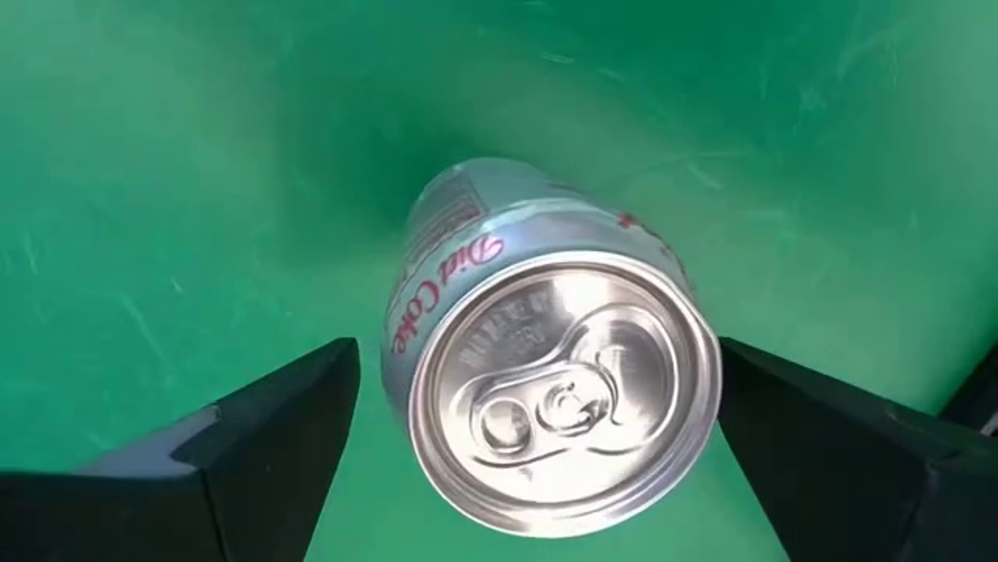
In the wrist view, the vertical jog that puts the tool tip in line with the silver cola can is 0.009 m up.
The estimated depth of the silver cola can from the camera is 0.097 m.
